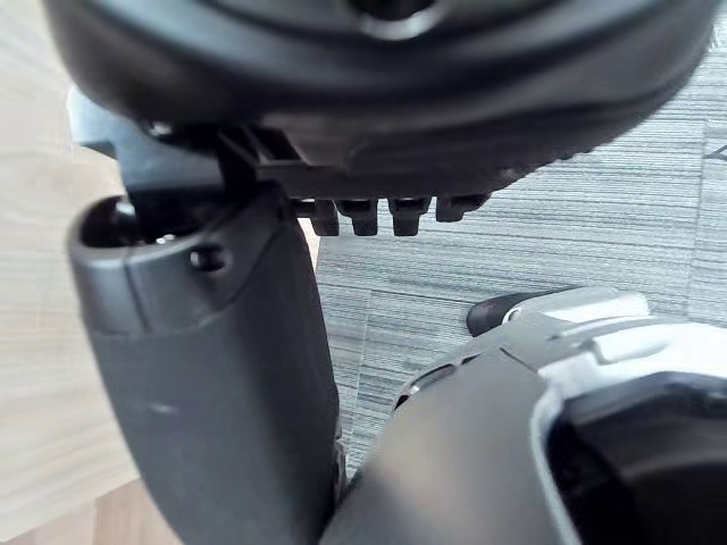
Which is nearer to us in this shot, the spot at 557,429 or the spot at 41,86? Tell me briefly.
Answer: Going with the spot at 557,429.
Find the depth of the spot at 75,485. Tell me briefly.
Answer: About 25.9 centimeters.
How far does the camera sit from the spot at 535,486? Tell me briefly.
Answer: Estimated at 6.3 centimeters.
